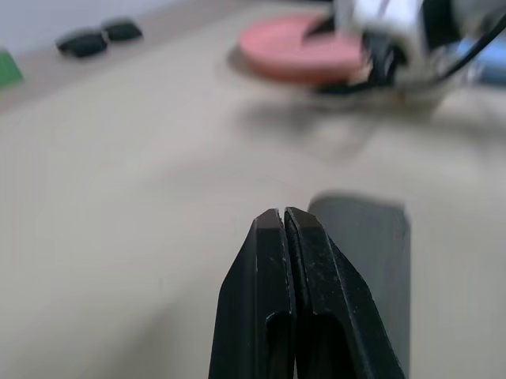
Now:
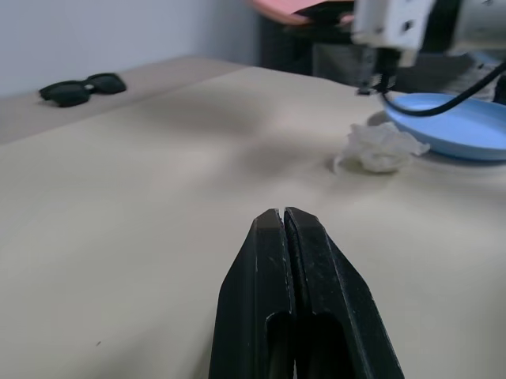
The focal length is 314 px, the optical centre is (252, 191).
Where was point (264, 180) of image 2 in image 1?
[298, 120]
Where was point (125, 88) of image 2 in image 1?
[140, 34]
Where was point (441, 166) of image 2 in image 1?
[489, 96]
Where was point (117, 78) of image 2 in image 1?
[131, 23]
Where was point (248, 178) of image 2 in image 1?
[281, 118]
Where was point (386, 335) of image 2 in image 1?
on the gripper
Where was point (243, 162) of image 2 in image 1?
[274, 103]
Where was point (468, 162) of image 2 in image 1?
out of view
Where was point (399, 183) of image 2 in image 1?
[443, 117]
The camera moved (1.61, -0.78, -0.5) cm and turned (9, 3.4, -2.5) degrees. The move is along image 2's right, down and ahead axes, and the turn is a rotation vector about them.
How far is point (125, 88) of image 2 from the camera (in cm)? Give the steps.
Match in image 1: (140, 34)
Lens distortion: small
Corrected for the turn = (140, 34) rotated by (-9, -3.4, 2.5) degrees = (132, 84)
Parallax in x = 132 - 125 = 7 px, too small to triangulate
Depth by eye: about 55.7 cm
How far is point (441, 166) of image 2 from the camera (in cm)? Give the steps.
Match in image 1: (489, 96)
Lens distortion: too large to triangulate
Depth by eye: about 34.0 cm
